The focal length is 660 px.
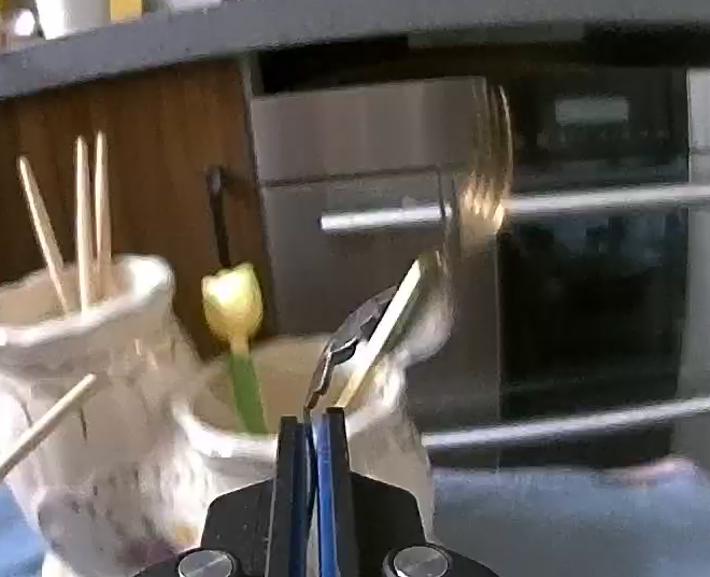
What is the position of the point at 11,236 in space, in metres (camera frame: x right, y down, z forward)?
(-0.329, -0.049, 0.575)

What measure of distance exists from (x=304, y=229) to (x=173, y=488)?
0.38m

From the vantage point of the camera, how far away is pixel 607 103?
53.6 centimetres

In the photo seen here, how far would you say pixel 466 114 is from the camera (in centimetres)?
54.0

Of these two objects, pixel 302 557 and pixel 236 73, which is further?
pixel 236 73

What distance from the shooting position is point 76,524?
21.5 cm

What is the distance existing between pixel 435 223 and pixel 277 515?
454mm

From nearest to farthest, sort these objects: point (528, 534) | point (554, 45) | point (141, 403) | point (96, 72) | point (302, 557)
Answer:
point (302, 557)
point (141, 403)
point (528, 534)
point (96, 72)
point (554, 45)

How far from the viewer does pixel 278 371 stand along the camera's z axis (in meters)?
0.25

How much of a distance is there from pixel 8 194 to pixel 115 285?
38.4cm

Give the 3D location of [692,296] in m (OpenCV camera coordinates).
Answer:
(0.328, 0.009, 0.586)

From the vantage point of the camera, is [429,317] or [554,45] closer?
[429,317]

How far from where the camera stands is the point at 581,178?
1.825ft

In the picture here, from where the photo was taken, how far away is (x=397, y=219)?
52.8cm

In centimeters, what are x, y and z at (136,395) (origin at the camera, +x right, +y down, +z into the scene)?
(-7.5, 3.7, 21.8)

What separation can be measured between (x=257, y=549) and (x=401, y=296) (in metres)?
0.16

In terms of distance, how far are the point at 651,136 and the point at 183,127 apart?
414 mm

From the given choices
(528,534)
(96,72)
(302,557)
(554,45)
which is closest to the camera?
(302,557)

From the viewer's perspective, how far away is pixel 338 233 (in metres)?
0.53

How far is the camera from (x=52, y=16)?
51.7cm

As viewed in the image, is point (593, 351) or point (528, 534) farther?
point (593, 351)

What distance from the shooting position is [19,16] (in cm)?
63.5

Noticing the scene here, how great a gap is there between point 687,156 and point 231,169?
16.24 inches
